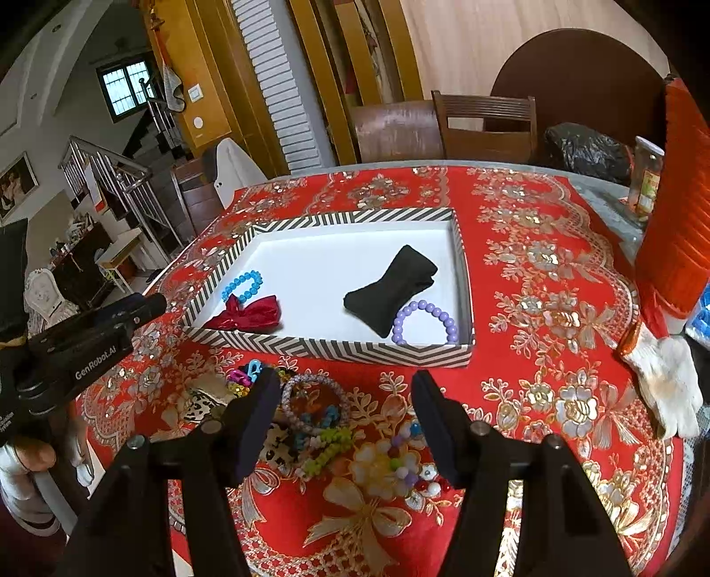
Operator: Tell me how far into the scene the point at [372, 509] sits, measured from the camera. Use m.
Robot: 0.155 m
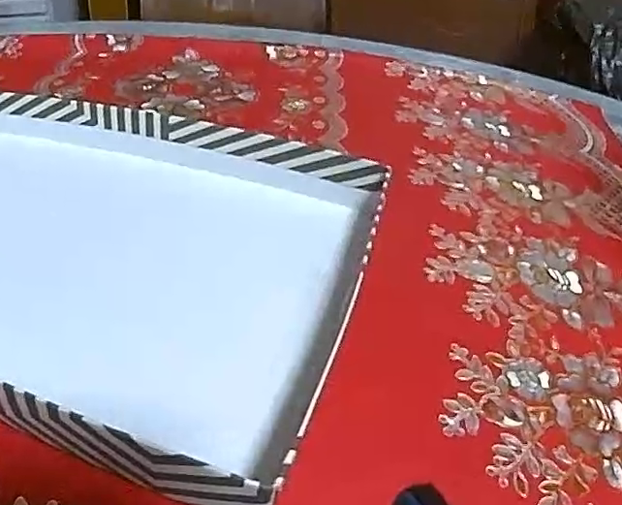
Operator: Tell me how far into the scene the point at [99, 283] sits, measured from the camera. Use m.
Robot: 0.293 m
